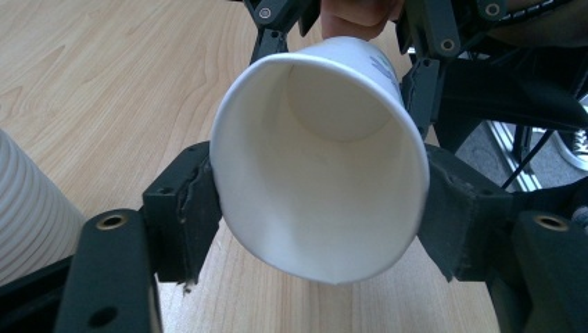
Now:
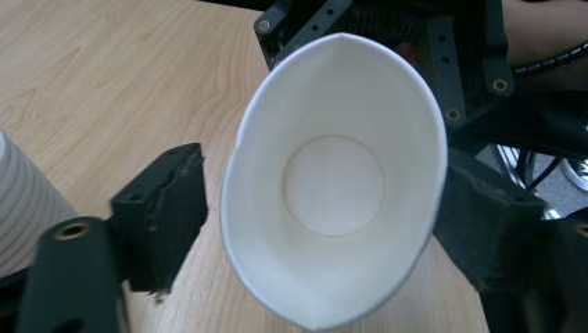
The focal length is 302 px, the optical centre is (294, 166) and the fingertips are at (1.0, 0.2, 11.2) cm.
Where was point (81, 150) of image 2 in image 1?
[70, 143]
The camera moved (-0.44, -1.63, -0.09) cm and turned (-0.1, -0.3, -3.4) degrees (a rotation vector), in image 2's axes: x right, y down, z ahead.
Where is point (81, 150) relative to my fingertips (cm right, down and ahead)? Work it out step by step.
Match in image 1: (70, 143)
Lens distortion: small
With the camera's turn undone = (70, 143) rotated by (0.1, 0.3, 3.4) degrees = (74, 129)
Parallax in y = 129 - 150 = -21 px
Pixels from centre = 129 - 166 = -37 px
Depth = (focal length · move down - pixels from centre · move ahead) / parallax = (302 · (-1.63) - (-37) · (-0.09)) / (-21) = (-492.26 - 3.33) / (-21) = -495.59 / (-21) = 23.6 cm
Right of the camera ≈ -16.8 cm
Down from the camera ≈ -1.3 cm
From the fingertips = (right, down, depth) - fingertips = (-16.8, -1.3, 23.6) - (1.0, 0.2, 11.2) = (-17.8, -1.5, 12.4) cm
Between the fingers? no
